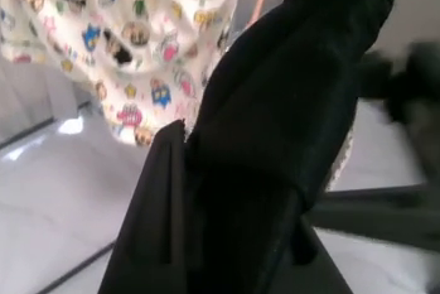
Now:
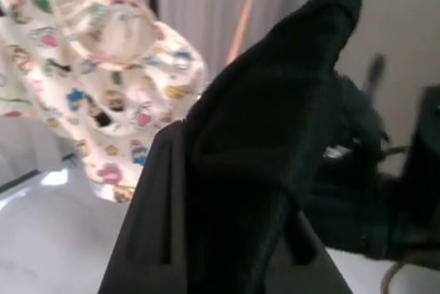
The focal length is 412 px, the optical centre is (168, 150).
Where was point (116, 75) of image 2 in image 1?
[139, 4]
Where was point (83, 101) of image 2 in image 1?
[101, 38]
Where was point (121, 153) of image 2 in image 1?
[141, 94]
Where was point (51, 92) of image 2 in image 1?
[64, 31]
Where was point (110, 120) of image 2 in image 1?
[130, 56]
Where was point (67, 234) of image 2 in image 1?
[85, 181]
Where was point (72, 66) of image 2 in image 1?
out of view
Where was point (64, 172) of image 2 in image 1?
[81, 120]
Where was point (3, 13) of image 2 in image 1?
out of view
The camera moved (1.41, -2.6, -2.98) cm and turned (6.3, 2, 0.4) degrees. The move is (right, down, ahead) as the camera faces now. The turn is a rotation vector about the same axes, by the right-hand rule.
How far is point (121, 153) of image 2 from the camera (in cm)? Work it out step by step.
Match in image 1: (141, 94)
Lens distortion: small
Corrected for the turn = (141, 94) rotated by (-6.3, -2, -0.4) degrees = (127, 140)
Parallax in y = 140 - 153 = -13 px
Pixels from centre = 140 - 150 = -10 px
Depth = (focal length * move down - pixels from centre * move ahead) / parallax = (412 * (-2.6) - (-10) * (-2.98)) / (-13) = (-1071.2 - 29.8) / (-13) = -1101 / (-13) = 84.7 cm
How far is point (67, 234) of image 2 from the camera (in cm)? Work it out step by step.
Match in image 1: (85, 181)
Lens distortion: small
Corrected for the turn = (85, 181) rotated by (-6.3, -2, -0.4) degrees = (69, 228)
Parallax in y = 228 - 234 = -6 px, too small to triangulate
Estimated depth ~ 149.0 cm
